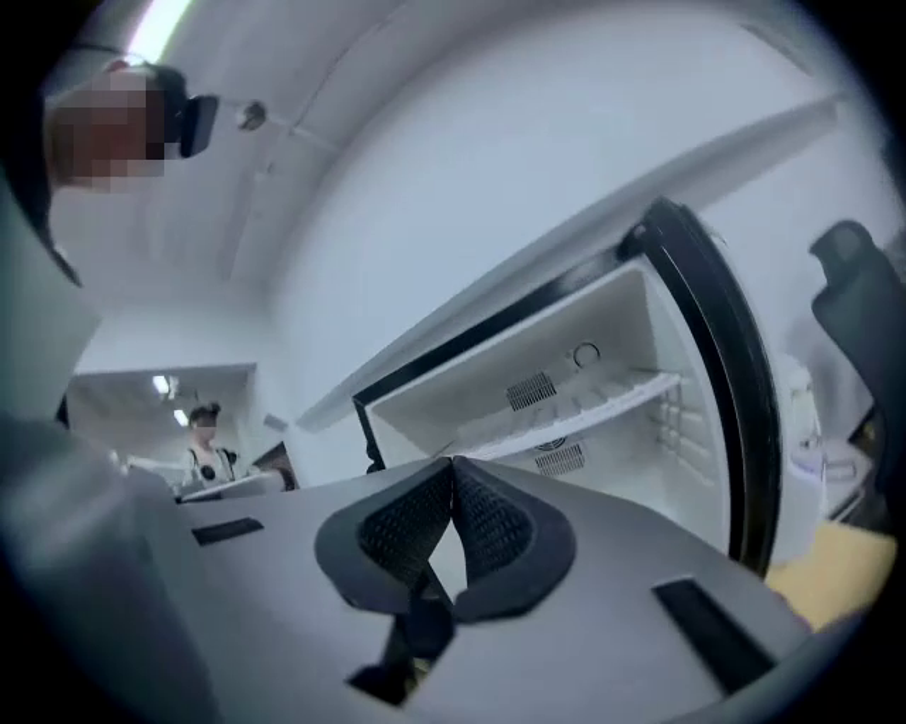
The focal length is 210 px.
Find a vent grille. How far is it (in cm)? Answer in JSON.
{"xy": [532, 390], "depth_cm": 37.2}
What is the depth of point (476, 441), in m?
0.388
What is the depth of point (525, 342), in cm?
22.4
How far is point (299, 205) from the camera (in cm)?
132.4
